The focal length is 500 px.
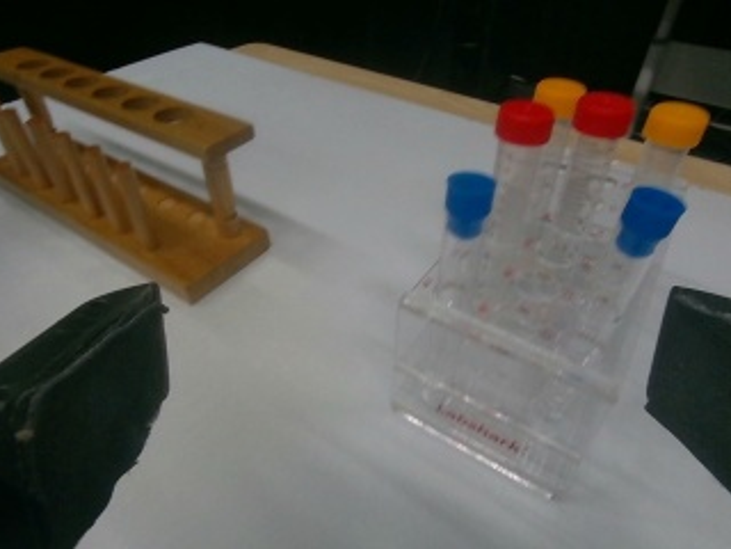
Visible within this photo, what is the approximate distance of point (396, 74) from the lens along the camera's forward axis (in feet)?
5.16

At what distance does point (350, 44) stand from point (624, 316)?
1.56 metres

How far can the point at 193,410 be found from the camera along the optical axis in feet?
0.76

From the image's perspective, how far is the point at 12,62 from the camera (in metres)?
0.34

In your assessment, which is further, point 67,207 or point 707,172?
point 707,172

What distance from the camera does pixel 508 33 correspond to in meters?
1.76

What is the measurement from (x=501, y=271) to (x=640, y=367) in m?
0.11

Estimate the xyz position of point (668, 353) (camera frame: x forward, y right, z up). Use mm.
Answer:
(82, 50, -13)

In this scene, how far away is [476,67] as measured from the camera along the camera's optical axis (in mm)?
1653

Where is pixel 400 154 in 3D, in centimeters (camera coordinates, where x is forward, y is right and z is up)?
(42.4, 3.0, 10.2)

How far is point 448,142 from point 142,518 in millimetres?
364

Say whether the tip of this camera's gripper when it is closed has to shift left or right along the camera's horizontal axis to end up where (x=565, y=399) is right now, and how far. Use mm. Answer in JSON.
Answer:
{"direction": "right", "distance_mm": 61}

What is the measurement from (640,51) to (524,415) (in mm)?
2142

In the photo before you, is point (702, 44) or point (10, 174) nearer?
point (10, 174)

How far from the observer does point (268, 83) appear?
545 millimetres

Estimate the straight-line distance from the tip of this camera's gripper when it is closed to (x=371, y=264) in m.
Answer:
0.20

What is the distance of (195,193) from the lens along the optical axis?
0.38m

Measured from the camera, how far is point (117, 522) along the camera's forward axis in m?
0.19

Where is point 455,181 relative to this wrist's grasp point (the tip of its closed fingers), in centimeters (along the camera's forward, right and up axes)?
(5.4, 2.3, 3.7)

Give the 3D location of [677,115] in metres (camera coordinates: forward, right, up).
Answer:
(0.196, 0.122, 0.062)

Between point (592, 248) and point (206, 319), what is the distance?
19.9cm

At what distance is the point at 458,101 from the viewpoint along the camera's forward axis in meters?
0.56

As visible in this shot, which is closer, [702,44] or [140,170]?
[140,170]

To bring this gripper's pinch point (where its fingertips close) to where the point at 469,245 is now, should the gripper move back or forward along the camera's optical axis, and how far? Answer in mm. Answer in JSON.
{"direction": "forward", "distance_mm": 63}

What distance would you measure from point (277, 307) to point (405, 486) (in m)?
0.12

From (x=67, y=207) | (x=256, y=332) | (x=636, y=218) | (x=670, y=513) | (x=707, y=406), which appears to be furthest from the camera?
(x=67, y=207)

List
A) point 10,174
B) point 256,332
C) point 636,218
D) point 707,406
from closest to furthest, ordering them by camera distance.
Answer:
point 707,406 < point 636,218 < point 256,332 < point 10,174
